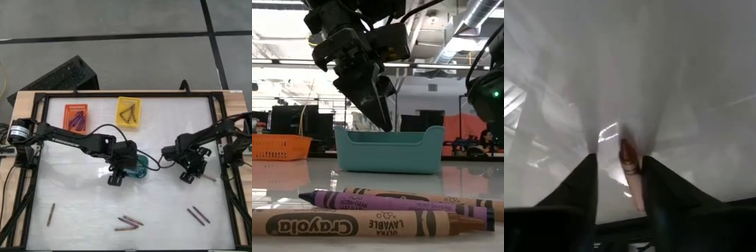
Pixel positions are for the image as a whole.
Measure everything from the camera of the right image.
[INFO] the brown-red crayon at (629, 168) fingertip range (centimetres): 0.5
